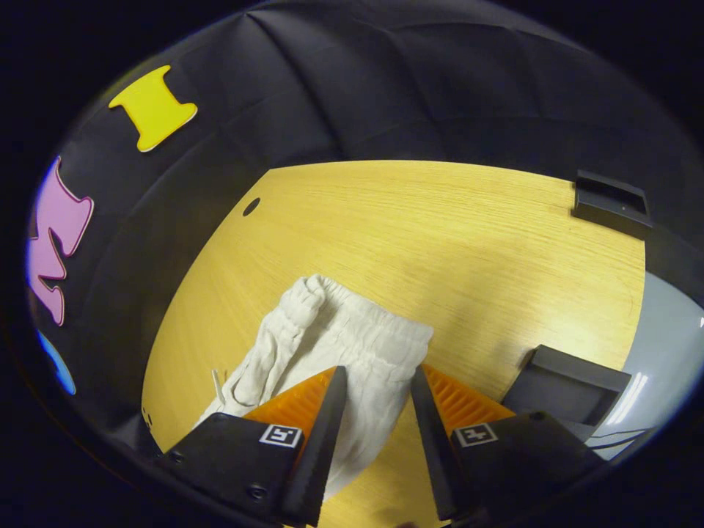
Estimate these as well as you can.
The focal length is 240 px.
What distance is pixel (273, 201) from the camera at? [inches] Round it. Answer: Roughly 18 inches.
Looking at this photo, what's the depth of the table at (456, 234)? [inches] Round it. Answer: 8 inches from the camera.
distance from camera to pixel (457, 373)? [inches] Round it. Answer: The camera is 5 inches from pixel (457, 373).
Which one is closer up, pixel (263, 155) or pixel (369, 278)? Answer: Pixel (369, 278) is the nearer one.
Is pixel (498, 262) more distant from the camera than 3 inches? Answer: yes
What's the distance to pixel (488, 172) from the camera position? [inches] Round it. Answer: Close to 8 inches.
